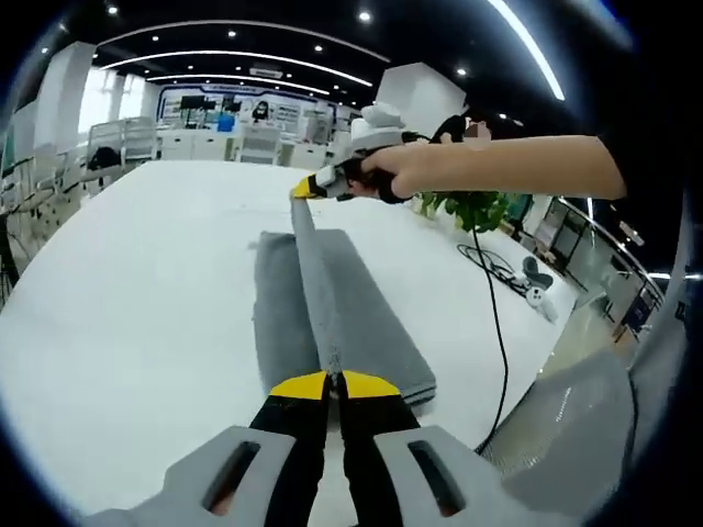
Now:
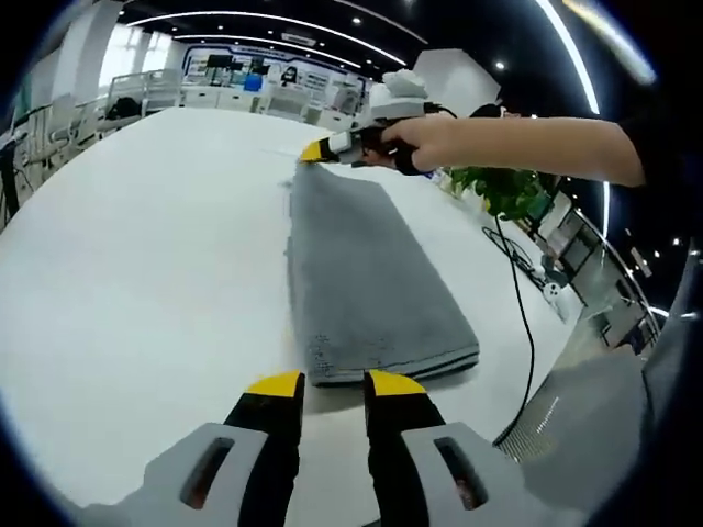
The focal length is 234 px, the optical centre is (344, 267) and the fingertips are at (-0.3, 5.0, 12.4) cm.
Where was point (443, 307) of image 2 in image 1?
[401, 348]
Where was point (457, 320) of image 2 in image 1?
[414, 359]
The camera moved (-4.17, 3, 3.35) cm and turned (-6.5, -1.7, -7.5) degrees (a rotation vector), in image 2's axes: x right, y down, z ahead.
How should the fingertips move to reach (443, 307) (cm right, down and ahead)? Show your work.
In image 1: (401, 348)
Lens distortion: too large to triangulate
Estimated depth ≈ 22.3 cm
Right of the camera ≈ 10.2 cm
Down from the camera ≈ 4.2 cm
From the fingertips = (right, down, depth) - fingertips = (10.2, 4.2, 22.3) - (-0.3, 5.0, 12.4) = (10.5, -0.8, 9.9) cm
Between the fingers? no
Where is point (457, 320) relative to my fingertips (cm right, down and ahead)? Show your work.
In image 1: (414, 359)
Lens distortion: too large to triangulate
Estimated depth ≈ 21.5 cm
Right of the camera ≈ 11.6 cm
Down from the camera ≈ 5.4 cm
From the fingertips = (right, down, depth) - fingertips = (11.6, 5.4, 21.5) - (-0.3, 5.0, 12.4) = (11.9, 0.4, 9.1) cm
Between the fingers? no
